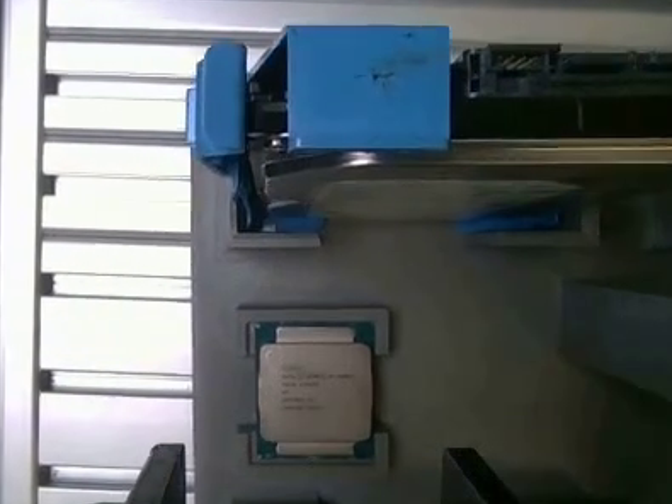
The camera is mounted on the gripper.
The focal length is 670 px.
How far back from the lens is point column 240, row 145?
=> That's 10.4 centimeters.
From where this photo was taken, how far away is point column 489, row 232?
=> I'd estimate 25.8 centimeters.
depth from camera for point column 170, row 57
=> It's 26.3 centimeters away.
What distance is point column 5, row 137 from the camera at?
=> 25.8 centimeters or so.
